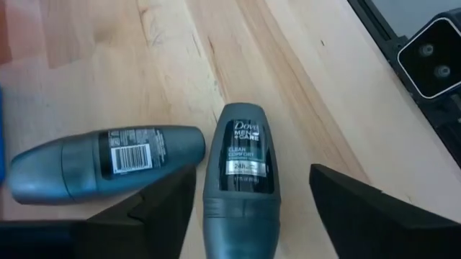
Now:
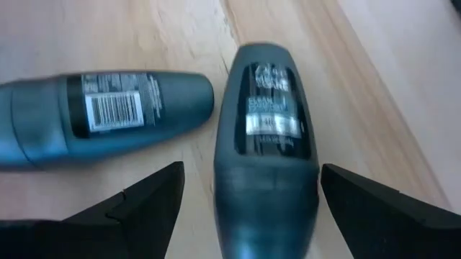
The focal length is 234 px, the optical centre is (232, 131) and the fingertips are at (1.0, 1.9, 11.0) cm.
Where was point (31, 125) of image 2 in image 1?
[74, 171]
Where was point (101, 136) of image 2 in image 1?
[121, 176]
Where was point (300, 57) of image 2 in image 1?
[274, 110]
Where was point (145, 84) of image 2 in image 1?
[153, 137]
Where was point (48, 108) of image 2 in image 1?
[86, 158]
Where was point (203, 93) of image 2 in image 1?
[196, 141]
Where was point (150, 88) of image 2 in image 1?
[157, 140]
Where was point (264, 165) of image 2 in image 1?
[240, 198]
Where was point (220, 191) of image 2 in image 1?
[206, 218]
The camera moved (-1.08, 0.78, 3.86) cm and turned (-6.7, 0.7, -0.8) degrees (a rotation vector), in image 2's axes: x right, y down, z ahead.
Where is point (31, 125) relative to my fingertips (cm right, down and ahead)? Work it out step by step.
Same point in image 1: (74, 171)
Lens distortion: small
With the camera's turn undone = (74, 171) rotated by (6.7, -0.7, 0.8) degrees = (71, 141)
Shift in x = 71 − 31 = 40 px
Pixels from centre = 71 − 232 = -161 px
Depth = (focal length × move right − pixels from centre × move ahead) ÷ shift = (234 × (-1.08) − (-161) × 3.86) ÷ 40 = (-252.72 − (-621.46)) ÷ 40 = 368.74 ÷ 40 = 9.2 cm
Right of the camera = (x − centre x) × depth ÷ focal length = (31 − 232) × 9.2 ÷ 234 = -7.9 cm
Down from the camera = (y − centre y) × depth ÷ focal length = (125 − 131) × 9.2 ÷ 234 = -0.2 cm
From the fingertips = (right, down, depth) − fingertips = (-7.9, -0.2, 9.2) − (1.0, 1.9, 11.0) = (-8.9, -2.1, -1.8) cm
Between the fingers? no
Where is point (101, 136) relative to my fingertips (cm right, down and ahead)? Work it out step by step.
Same point in image 1: (121, 176)
Lens distortion: small
With the camera's turn undone = (121, 176) rotated by (6.7, -0.7, 0.8) degrees = (119, 147)
Shift in x = 119 − 101 = 18 px
Pixels from centre = 119 − 232 = -113 px
Depth = (focal length × move right − pixels from centre × move ahead) ÷ shift = (234 × (-1.08) − (-113) × 3.86) ÷ 18 = (-252.72 − (-436.18)) ÷ 18 = 183.46 ÷ 18 = 10.2 cm
Right of the camera = (x − centre x) × depth ÷ focal length = (101 − 232) × 10.2 ÷ 234 = -5.7 cm
Down from the camera = (y − centre y) × depth ÷ focal length = (136 − 131) × 10.2 ÷ 234 = 0.2 cm
From the fingertips = (right, down, depth) − fingertips = (-5.7, 0.2, 10.2) − (1.0, 1.9, 11.0) = (-6.7, -1.7, -0.8) cm
Between the fingers? no
